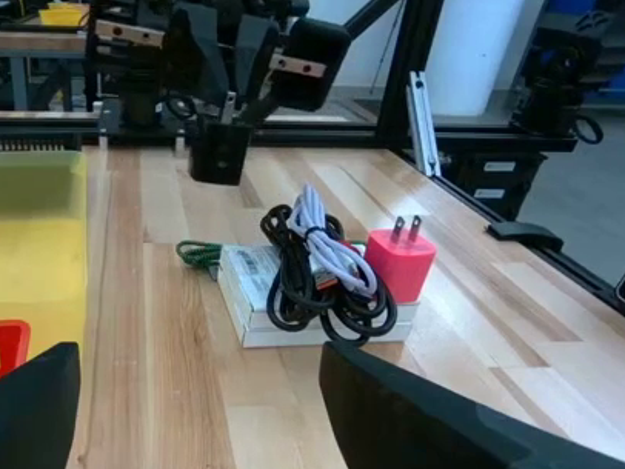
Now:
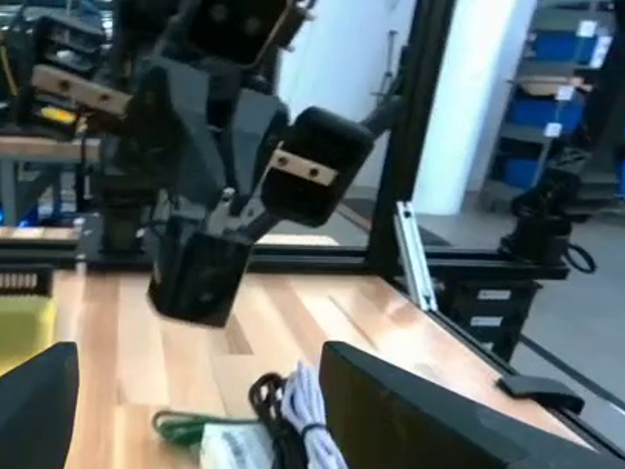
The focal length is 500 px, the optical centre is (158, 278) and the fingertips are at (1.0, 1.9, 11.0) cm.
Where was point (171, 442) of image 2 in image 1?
[192, 265]
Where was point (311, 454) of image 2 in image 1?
[312, 248]
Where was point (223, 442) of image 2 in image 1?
[238, 256]
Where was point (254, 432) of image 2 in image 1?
[265, 250]
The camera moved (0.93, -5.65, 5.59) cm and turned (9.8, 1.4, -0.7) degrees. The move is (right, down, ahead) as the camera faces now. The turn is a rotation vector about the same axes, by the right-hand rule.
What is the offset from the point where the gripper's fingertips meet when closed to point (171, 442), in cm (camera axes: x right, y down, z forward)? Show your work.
Match in image 1: (192, 265)
Lens distortion: small
With the camera's turn undone = (192, 265) rotated by (-9.8, -1.4, 0.7) degrees = (180, 351)
Parallax in y = 351 - 442 = -91 px
Pixels from centre = 351 - 278 = 73 px
Depth = (focal length * move down - pixels from centre * move ahead) / parallax = (500 * (-5.65) - 73 * 5.59) / (-91) = (-2825 - 408.07) / (-91) = -3233.07 / (-91) = 35.5 cm
Right of the camera = (x - centre x) * depth / focal length = (171 - 158) * 35.5 / 500 = 0.9 cm
Down from the camera = (y - centre y) * depth / focal length = (442 - 278) * 35.5 / 500 = 11.6 cm
Offset = (right, down, depth) - fingertips = (0.9, 11.6, 35.5) - (1.0, 1.9, 11.0) = (-0.1, 9.7, 24.5) cm
Between the fingers? no
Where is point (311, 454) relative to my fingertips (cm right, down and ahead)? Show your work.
Match in image 1: (312, 248)
Lens distortion: small
With the camera's turn undone = (312, 248) rotated by (-9.8, -1.4, 0.7) degrees = (299, 336)
Parallax in y = 336 - 454 = -118 px
Pixels from centre = 336 - 278 = 58 px
Depth = (focal length * move down - pixels from centre * move ahead) / parallax = (500 * (-5.65) - 58 * 5.59) / (-118) = (-2825 - 324.22) / (-118) = -3149.22 / (-118) = 26.7 cm
Right of the camera = (x - centre x) * depth / focal length = (311 - 158) * 26.7 / 500 = 8.2 cm
Down from the camera = (y - centre y) * depth / focal length = (454 - 278) * 26.7 / 500 = 9.4 cm
Offset = (right, down, depth) - fingertips = (8.2, 9.4, 26.7) - (1.0, 1.9, 11.0) = (7.2, 7.5, 15.7) cm
Between the fingers? no
